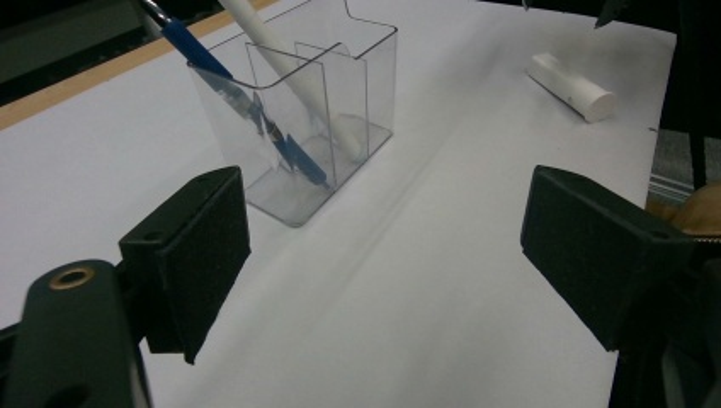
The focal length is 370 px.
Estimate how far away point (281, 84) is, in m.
0.177
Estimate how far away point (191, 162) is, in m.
0.297
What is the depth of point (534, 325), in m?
0.191
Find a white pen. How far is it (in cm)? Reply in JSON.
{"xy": [293, 77], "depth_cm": 18.1}
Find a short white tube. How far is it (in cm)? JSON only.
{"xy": [572, 84], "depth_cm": 31.4}
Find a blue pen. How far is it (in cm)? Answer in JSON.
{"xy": [242, 106], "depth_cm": 18.9}
